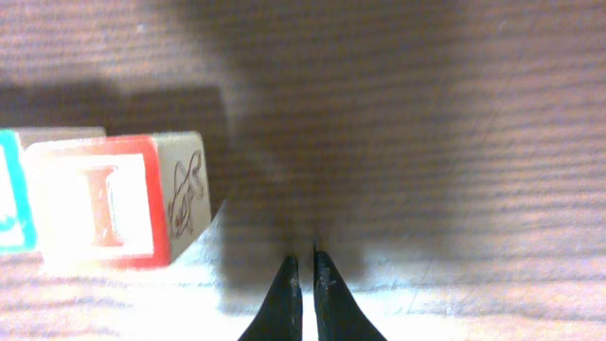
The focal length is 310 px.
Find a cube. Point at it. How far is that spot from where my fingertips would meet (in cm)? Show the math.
Where the fingertips would meet: pixel (299, 282), depth: about 9.5 cm
Cube: pixel (120, 194), depth: about 6.7 cm
Ahead = object depth - fingertip depth = 6.7 - 9.5 = -2.8 cm
Right of the fingertips: about -3.9 cm
Down from the fingertips: about -2.9 cm
Total distance = sqrt(ahead^2 + right^2 + down^2) = sqrt((-2.8)^2 + (-3.9)^2 + (-2.9)^2) = 5.6 cm
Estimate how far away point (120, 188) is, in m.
0.07
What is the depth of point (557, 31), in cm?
8.8
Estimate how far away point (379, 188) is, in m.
0.10
